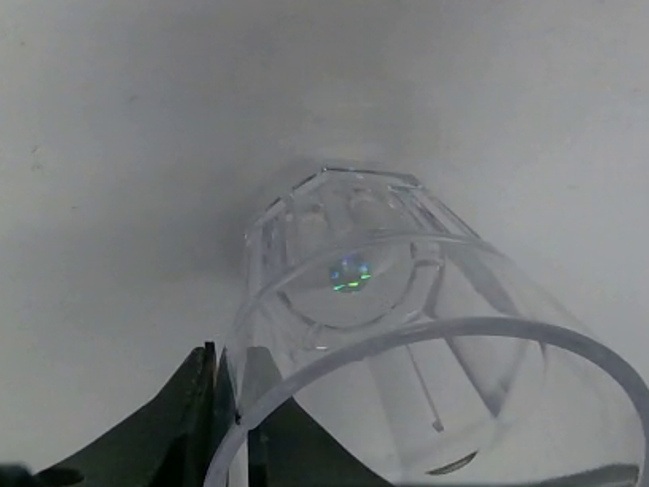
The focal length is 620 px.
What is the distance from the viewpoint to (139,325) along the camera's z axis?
0.665 feet

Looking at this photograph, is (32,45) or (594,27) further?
(594,27)

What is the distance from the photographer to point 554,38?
0.233 m

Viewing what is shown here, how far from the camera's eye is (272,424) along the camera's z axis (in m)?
0.095

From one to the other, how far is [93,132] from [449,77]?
0.119m

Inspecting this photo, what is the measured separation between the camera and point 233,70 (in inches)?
7.41

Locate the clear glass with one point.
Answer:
(420,357)

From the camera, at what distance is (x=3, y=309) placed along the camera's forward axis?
0.596 ft

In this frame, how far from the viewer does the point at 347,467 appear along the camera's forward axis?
0.267 feet

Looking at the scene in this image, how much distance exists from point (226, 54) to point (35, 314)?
9.9 centimetres

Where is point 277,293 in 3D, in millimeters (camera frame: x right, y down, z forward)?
(-16, 17, 207)

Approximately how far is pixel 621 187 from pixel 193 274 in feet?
0.602

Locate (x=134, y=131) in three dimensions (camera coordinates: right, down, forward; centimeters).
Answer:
(-5.6, -3.3, 18.1)

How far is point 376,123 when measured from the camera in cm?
21.5

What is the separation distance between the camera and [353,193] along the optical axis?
218 mm

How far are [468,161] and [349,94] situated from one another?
2.21 inches

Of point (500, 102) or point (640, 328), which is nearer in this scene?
point (500, 102)

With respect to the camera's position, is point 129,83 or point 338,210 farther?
point 338,210
